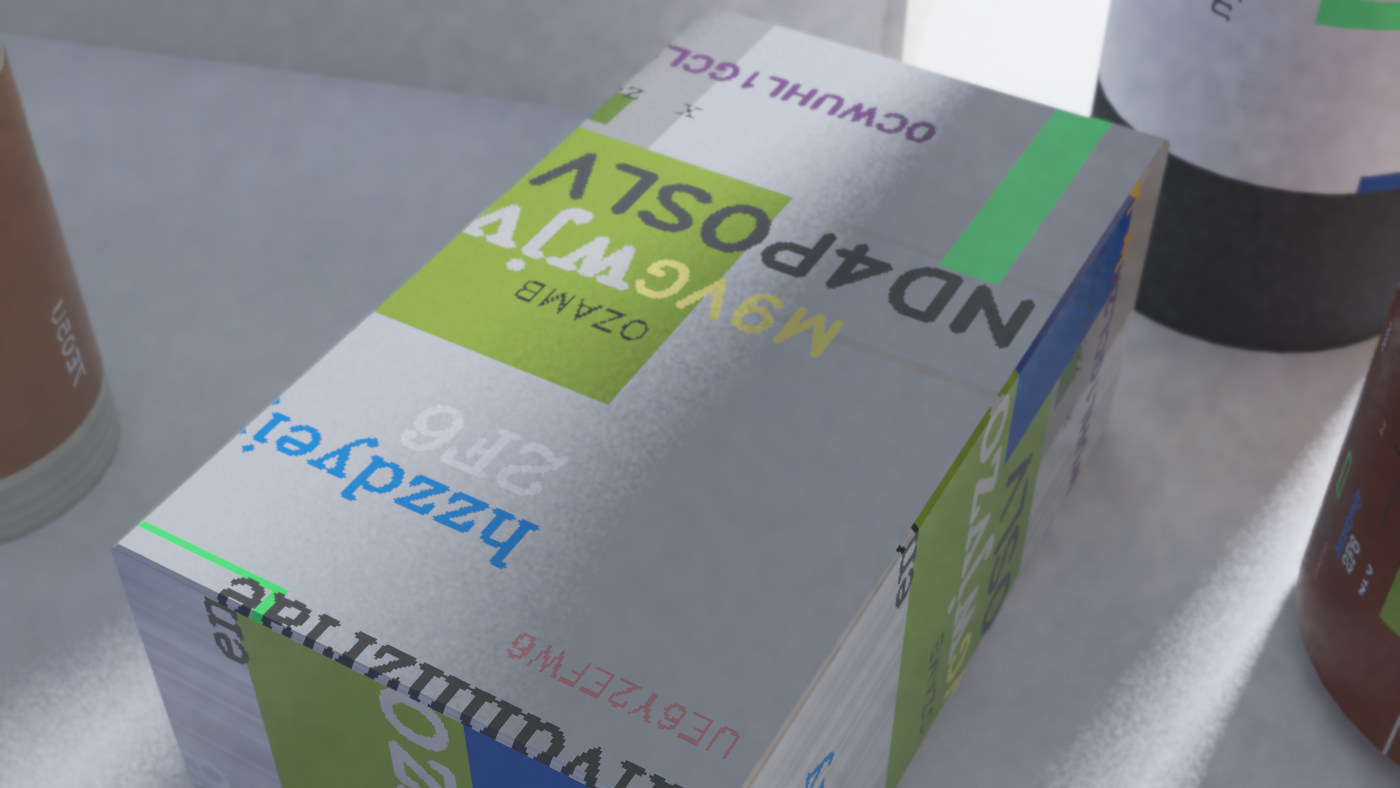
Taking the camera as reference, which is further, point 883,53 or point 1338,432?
point 883,53

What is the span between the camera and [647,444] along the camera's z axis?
0.770 feet

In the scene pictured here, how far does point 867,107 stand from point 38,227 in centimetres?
14.2

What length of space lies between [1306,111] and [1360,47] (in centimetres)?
1.5

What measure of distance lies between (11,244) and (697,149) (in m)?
0.114

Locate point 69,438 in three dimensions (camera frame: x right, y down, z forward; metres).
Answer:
(-0.114, 0.008, 0.311)

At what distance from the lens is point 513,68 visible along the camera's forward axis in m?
0.412

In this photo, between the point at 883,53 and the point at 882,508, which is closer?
the point at 882,508

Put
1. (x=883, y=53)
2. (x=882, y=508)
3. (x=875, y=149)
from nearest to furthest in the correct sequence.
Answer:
(x=882, y=508)
(x=875, y=149)
(x=883, y=53)

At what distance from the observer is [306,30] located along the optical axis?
0.419 m

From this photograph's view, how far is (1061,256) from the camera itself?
265mm

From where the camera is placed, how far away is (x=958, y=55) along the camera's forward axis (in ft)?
1.423

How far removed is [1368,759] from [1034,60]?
211 millimetres

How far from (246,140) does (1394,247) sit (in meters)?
0.254

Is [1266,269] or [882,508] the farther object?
[1266,269]

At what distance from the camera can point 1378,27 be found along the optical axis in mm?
299

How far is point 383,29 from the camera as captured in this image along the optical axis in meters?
0.413

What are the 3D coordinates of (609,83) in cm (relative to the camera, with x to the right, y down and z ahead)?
(-2.1, -7.4, 40.9)

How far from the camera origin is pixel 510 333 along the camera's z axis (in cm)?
25.2

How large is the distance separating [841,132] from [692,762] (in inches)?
5.09

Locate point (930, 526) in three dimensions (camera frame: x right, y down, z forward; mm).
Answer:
(31, 18, 230)

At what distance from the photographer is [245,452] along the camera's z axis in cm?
23.4

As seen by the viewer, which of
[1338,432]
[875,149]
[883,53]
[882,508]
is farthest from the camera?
[883,53]
